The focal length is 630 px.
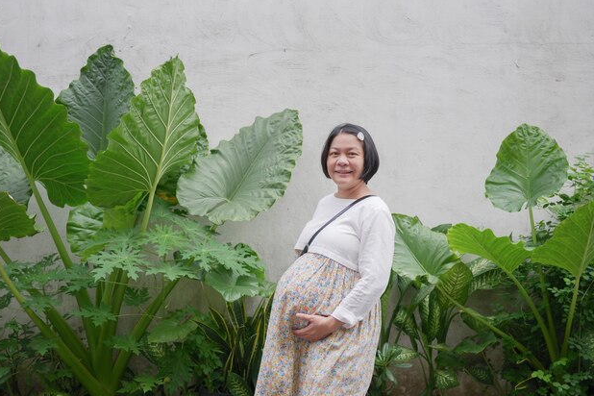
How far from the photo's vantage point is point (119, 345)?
2.51 metres

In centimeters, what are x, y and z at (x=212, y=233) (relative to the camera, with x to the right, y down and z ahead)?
(-37, 15, 271)

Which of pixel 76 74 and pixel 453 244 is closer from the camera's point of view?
pixel 453 244

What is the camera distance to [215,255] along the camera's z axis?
2.38 meters

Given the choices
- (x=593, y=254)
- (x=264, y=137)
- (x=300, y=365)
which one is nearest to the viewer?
(x=300, y=365)

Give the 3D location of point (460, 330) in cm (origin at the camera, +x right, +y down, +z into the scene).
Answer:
(84, 67, 319)

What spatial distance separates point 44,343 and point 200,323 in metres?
0.67

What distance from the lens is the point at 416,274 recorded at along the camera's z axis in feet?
8.90

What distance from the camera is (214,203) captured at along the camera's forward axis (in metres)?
2.76

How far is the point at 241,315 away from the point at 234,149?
783 millimetres

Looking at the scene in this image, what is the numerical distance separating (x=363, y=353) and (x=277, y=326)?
0.86ft

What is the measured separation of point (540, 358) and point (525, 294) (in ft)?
1.42

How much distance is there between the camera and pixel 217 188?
283 centimetres

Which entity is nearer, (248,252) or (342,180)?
(342,180)

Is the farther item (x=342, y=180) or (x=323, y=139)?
(x=323, y=139)

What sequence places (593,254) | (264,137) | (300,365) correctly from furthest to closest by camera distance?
(264,137)
(593,254)
(300,365)

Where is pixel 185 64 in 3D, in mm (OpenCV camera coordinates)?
(-564, -677, 3176)

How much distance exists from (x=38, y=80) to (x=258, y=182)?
4.19 feet

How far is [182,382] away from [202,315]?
0.28 m

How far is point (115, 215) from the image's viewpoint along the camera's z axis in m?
2.69

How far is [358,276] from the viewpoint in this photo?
186 cm

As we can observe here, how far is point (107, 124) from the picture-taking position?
2.95 metres

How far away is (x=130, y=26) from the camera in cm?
316
